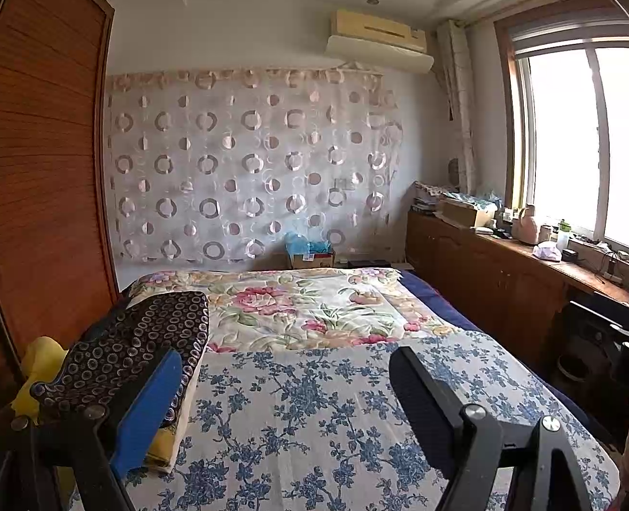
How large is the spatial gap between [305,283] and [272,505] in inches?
45.59

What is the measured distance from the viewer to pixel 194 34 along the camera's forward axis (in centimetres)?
160.1

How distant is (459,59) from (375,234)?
1.590m

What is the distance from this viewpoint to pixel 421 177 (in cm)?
226.8

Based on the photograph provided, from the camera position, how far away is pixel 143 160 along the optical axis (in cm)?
175.5

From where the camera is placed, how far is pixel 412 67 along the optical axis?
192.2 centimetres

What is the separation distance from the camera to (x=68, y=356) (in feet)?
0.927

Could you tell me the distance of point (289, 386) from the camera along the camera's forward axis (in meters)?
0.371

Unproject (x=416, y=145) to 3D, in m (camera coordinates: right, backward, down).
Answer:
(0.833, -2.194, -0.888)

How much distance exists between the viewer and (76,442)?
47mm

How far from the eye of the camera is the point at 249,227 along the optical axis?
2.060m

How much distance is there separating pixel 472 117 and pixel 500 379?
2.163 m

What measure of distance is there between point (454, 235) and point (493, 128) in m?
0.878

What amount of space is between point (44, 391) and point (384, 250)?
2.305 meters

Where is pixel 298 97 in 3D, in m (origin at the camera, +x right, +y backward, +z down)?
(-0.091, -1.900, -1.118)

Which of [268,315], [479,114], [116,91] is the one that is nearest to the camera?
[268,315]

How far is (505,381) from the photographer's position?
36.6cm

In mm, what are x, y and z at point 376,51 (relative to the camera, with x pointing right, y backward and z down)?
(482, -1763, -1468)

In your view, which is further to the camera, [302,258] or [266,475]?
[302,258]

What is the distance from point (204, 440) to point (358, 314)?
2.934ft

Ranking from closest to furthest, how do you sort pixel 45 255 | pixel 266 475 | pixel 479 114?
pixel 266 475 < pixel 45 255 < pixel 479 114
